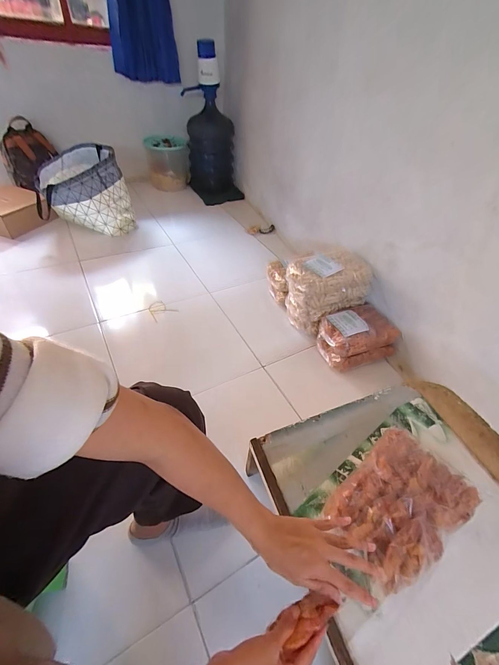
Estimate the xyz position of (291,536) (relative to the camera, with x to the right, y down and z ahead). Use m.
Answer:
(0.055, 0.265, 0.385)

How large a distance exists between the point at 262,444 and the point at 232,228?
119.5cm

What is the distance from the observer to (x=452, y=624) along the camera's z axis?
0.411m

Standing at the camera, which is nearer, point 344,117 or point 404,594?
point 404,594

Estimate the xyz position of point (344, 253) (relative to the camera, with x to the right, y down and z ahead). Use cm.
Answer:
(31.7, -26.7, 99.2)

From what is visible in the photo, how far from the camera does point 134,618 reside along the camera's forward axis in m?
0.517

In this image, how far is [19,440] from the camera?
0.186 m

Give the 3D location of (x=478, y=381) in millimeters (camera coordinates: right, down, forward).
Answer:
(552, 118, 712)

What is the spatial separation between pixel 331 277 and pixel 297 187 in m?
0.782

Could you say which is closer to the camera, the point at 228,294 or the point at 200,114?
the point at 228,294

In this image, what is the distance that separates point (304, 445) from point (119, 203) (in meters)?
1.302

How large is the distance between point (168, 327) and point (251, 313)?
1.135 feet

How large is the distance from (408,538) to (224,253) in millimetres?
1402

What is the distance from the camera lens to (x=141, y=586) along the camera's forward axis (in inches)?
21.41

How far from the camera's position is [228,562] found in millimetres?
577

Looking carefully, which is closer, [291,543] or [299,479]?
[291,543]

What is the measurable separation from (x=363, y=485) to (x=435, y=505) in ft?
0.361

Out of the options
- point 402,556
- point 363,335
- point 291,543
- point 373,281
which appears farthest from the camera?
point 373,281

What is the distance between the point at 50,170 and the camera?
4.185 ft

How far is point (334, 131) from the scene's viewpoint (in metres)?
1.075

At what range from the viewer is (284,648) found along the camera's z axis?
0.337m

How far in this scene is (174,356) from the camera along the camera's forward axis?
1029 millimetres

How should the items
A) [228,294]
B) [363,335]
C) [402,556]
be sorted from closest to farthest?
[402,556], [363,335], [228,294]
